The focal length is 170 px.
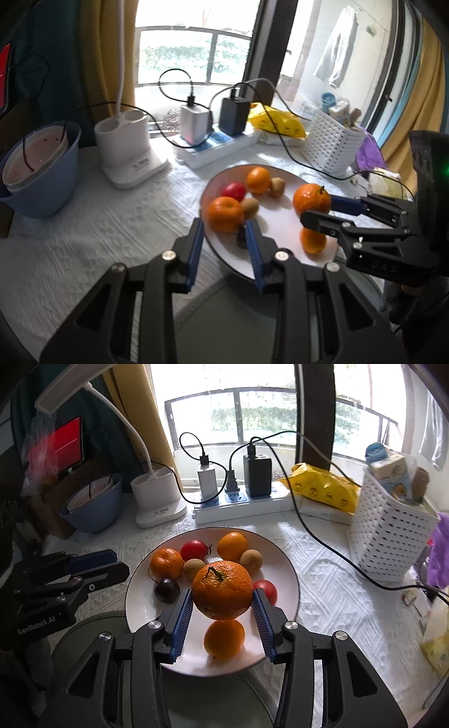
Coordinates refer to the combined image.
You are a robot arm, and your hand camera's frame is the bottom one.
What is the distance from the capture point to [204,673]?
103 millimetres

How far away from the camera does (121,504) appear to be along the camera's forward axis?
0.326 metres

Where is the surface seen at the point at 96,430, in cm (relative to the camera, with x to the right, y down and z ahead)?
(-35.4, -32.9, 30.7)

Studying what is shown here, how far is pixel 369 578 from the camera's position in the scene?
0.155 m

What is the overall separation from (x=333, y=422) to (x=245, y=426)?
1569 mm

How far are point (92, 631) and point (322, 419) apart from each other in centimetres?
49.6

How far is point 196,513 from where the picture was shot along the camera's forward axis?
0.893ft

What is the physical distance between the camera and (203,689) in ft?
0.374

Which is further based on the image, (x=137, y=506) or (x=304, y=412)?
(x=137, y=506)

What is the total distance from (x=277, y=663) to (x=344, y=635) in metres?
0.037

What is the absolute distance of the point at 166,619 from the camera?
8.3 cm

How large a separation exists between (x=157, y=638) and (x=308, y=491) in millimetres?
286

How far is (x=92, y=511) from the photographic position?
249 millimetres

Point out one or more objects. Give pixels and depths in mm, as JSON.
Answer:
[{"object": "white plate", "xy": [289, 571], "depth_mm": 166}]

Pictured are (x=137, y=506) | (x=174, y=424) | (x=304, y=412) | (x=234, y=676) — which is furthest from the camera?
(x=174, y=424)

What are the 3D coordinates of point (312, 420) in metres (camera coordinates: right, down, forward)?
(0.167, -0.234, 0.223)

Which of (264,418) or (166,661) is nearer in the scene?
(166,661)

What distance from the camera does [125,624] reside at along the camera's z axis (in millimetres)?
164
